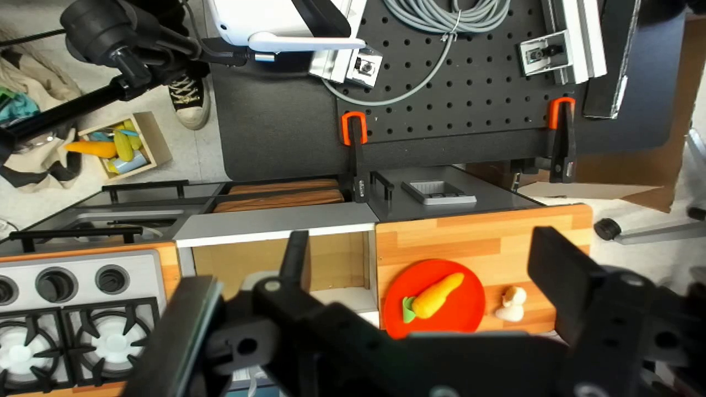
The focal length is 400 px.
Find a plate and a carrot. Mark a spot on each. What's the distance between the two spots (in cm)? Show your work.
Plate: pixel (469, 314), depth ≈ 75.4 cm
Carrot: pixel (439, 296), depth ≈ 72.6 cm
Offset across the image ≈ 7.3 cm
Depth offset = 75.4 − 72.6 = 2.8 cm
Total distance = √(offset across the image² + depth offset²) = √(7.3² + 2.8²) = 7.8 cm
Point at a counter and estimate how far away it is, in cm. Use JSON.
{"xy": [496, 236], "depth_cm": 73.9}
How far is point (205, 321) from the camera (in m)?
0.10
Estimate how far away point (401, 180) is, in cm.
103.9
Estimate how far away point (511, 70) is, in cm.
60.0
